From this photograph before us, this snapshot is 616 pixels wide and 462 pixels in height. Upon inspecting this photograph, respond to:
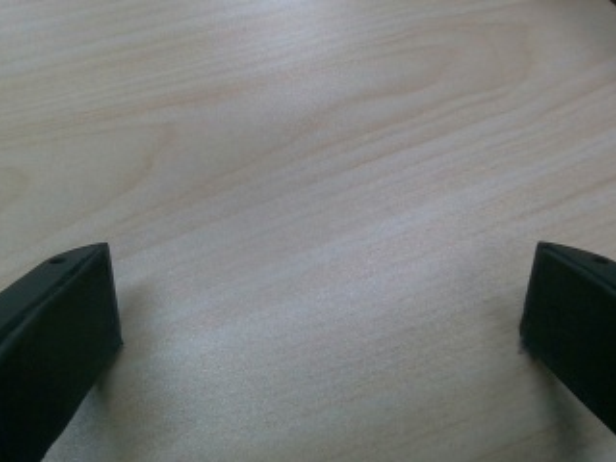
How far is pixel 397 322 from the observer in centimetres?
10.1

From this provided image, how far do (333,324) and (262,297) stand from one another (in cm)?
1.8

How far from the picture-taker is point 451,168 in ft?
0.402

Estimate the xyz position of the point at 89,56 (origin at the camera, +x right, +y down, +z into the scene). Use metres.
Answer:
(-0.072, -0.058, 0.133)

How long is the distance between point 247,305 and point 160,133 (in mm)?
59

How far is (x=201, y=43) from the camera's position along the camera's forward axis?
0.139 m

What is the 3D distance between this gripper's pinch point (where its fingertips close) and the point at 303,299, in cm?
1.5

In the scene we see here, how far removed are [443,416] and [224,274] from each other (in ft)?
0.194

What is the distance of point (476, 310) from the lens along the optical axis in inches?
4.08

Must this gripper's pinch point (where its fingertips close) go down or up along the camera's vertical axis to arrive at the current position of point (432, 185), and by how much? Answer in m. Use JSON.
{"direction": "up", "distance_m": 0.020}

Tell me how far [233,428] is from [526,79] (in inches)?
5.37

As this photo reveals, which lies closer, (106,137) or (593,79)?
(106,137)

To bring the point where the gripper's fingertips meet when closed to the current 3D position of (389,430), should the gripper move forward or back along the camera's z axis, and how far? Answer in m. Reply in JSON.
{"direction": "back", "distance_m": 0.024}

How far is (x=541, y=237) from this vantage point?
114mm

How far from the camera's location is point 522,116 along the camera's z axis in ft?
0.437

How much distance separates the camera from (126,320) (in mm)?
96

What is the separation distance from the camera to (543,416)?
0.094m

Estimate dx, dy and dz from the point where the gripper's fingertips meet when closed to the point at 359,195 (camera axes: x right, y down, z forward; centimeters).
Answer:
(1.3, -1.7, 0.2)

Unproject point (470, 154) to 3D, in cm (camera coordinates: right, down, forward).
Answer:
(4.7, -2.2, 12.5)

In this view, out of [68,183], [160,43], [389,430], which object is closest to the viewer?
[389,430]

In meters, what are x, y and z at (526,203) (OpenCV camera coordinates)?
(0.060, -0.008, 0.119)

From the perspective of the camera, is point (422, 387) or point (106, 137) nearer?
point (422, 387)

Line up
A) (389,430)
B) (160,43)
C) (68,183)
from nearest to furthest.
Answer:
1. (389,430)
2. (68,183)
3. (160,43)

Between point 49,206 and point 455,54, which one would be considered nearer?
point 49,206

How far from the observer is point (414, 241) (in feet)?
0.364

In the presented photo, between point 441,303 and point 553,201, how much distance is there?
0.046m
